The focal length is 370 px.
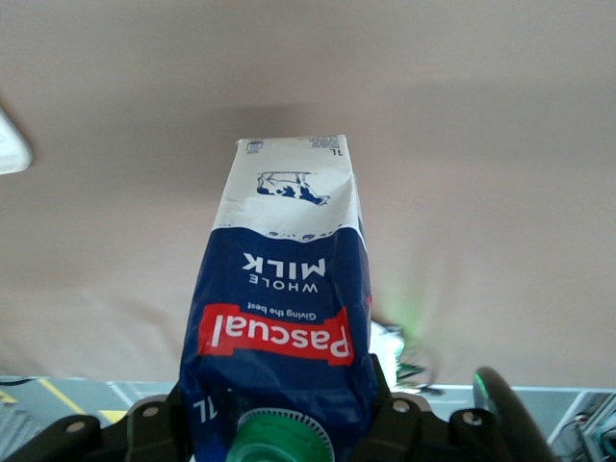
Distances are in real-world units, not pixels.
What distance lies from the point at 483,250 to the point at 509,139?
0.16 m

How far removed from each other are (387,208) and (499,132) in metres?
0.15

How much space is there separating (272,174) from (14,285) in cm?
67.7

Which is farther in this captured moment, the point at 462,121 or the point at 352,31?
the point at 462,121

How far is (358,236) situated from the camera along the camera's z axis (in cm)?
16.9

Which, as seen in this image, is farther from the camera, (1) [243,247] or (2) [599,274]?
(2) [599,274]

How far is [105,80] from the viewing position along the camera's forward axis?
0.39 m

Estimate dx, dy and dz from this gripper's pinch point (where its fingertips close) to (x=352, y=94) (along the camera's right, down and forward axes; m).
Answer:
(0.054, -0.200, 0.213)

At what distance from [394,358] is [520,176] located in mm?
363

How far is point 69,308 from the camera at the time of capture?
2.241 ft

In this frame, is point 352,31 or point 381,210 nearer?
point 352,31

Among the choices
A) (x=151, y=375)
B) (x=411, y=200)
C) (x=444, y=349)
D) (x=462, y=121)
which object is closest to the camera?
(x=462, y=121)

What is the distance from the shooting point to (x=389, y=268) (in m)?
0.54

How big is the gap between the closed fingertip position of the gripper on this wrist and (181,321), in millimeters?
570

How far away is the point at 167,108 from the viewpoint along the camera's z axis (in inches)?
16.01

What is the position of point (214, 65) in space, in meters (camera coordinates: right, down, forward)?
(-0.096, -0.168, 0.372)

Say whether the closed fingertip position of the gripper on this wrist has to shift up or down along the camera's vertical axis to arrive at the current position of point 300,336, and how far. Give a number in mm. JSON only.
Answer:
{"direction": "up", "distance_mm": 25}

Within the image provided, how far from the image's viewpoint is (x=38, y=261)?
1.976ft

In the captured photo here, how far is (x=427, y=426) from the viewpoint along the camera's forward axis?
108mm

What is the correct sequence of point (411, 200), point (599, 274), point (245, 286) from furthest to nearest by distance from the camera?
point (599, 274), point (411, 200), point (245, 286)

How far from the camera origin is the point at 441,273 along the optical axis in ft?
1.75

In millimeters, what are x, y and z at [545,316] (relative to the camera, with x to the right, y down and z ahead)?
(365, 130, 573)

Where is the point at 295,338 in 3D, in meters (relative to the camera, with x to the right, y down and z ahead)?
(-0.005, 0.036, 0.125)

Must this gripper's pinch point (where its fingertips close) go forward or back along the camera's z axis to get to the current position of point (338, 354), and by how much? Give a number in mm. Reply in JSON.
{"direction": "back", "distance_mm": 42}

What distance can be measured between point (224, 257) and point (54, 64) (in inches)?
14.83

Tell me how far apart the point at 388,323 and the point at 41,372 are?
831 mm

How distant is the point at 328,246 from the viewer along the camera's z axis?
6.46 inches
